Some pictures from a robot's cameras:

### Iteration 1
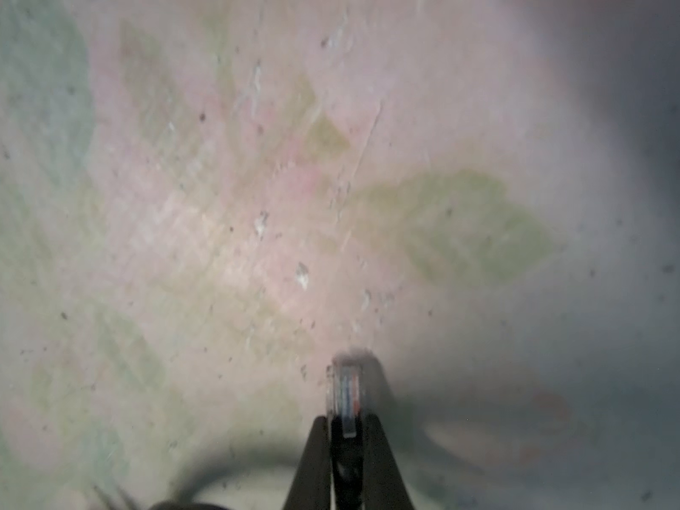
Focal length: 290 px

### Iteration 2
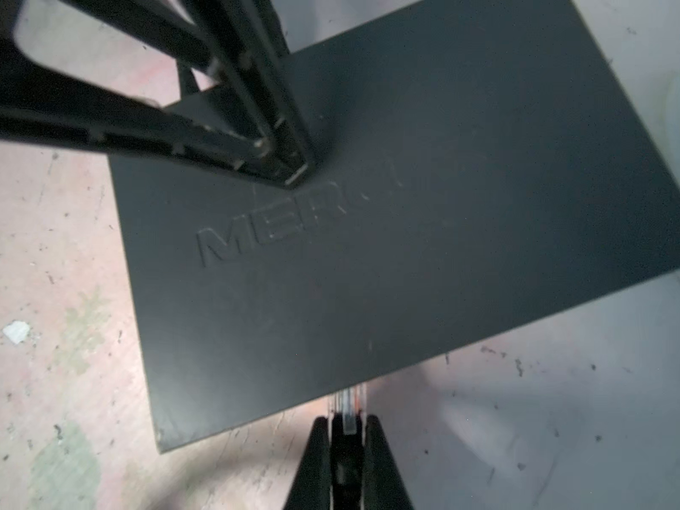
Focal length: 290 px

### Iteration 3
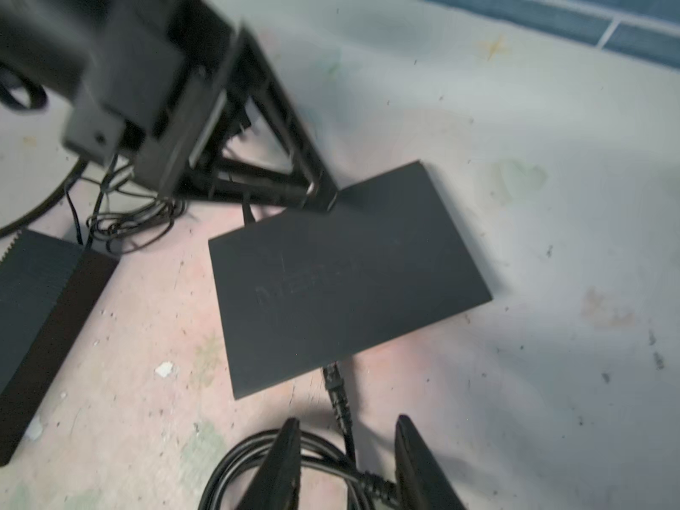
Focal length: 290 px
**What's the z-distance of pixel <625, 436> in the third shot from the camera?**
The camera is 6.0 inches from pixel <625, 436> in the third shot.

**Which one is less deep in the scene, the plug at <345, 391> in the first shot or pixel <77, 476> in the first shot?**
That would be the plug at <345, 391> in the first shot.

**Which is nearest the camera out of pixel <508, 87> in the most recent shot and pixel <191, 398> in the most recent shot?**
Should be pixel <191, 398> in the most recent shot.

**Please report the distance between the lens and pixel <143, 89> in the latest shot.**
Maybe 3.8 inches.

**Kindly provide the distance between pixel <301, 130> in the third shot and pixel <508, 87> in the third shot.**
Roughly 8.8 inches.

